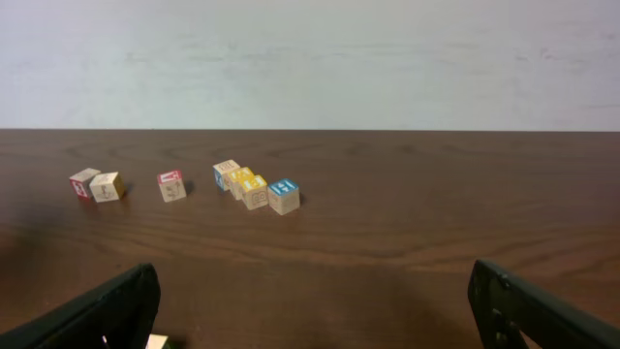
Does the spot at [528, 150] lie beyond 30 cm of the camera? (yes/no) yes
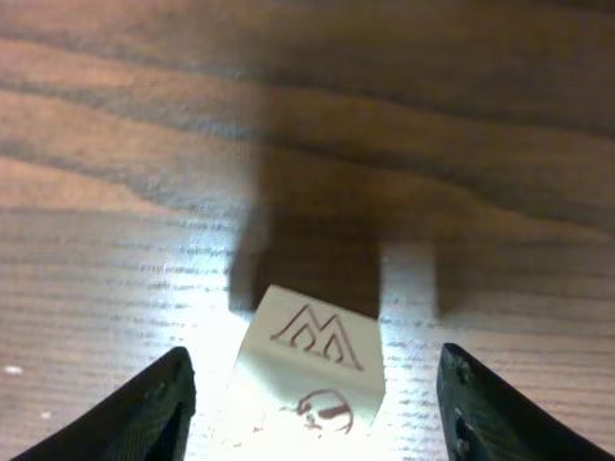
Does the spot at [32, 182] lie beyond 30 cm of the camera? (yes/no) no
